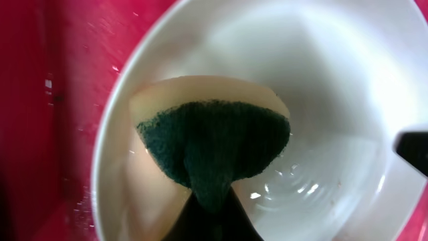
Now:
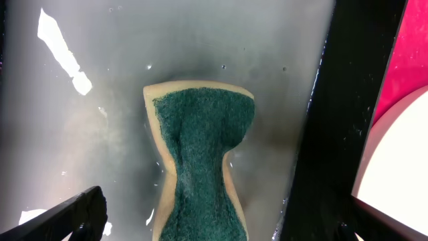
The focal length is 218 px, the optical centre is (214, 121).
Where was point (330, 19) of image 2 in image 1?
out of view
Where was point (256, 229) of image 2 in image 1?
out of view
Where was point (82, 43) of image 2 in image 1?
out of view
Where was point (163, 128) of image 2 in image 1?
moved
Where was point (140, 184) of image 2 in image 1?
out of view
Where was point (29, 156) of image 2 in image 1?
out of view
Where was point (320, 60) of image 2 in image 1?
out of view
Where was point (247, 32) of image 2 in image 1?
out of view
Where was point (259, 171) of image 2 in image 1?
out of view
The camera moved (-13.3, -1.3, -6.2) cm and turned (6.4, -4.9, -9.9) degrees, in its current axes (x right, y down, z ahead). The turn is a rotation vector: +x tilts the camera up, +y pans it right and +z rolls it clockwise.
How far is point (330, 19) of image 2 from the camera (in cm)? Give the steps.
In image 1: out of view, so can't triangulate
Estimated depth ~ 13.5 cm
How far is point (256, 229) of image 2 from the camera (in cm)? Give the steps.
In image 1: out of view, so can't triangulate
Estimated depth ~ 14.8 cm
